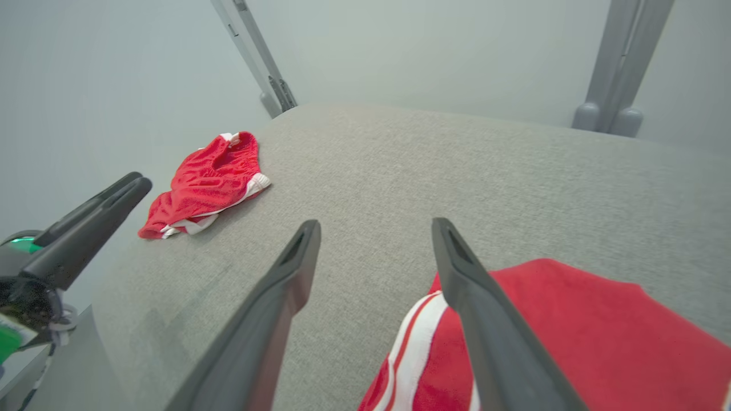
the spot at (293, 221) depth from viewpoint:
325 millimeters
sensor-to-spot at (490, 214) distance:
258 millimeters
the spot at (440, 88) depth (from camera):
696 millimeters
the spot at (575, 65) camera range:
496 millimeters
